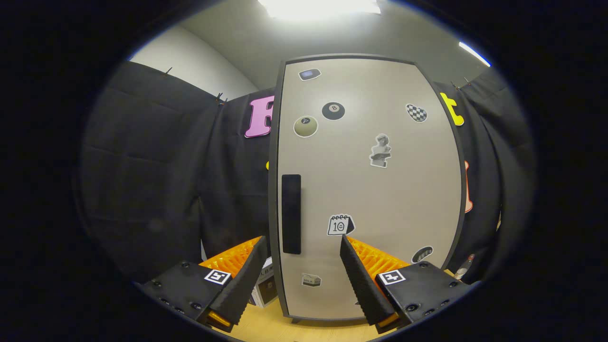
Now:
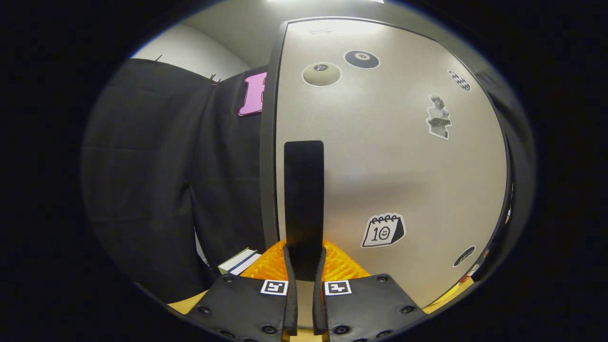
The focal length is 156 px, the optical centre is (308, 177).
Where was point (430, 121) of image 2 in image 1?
[372, 156]
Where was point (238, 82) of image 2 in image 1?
[244, 105]
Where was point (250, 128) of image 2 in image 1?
[254, 150]
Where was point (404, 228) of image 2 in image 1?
[353, 223]
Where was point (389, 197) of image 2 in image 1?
[341, 205]
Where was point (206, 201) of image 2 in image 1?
[214, 211]
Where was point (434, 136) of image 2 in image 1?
[374, 166]
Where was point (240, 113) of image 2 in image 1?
[246, 135]
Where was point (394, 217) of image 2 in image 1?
[346, 216]
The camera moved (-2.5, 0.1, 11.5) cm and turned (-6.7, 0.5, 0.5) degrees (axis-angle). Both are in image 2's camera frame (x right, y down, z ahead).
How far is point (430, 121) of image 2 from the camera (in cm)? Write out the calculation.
In image 1: (372, 156)
Lens distortion: too large to triangulate
Estimated depth ≈ 11.4 cm
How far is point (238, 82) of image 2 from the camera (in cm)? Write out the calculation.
In image 1: (244, 105)
Lens distortion: too large to triangulate
Estimated depth ≈ 71.6 cm
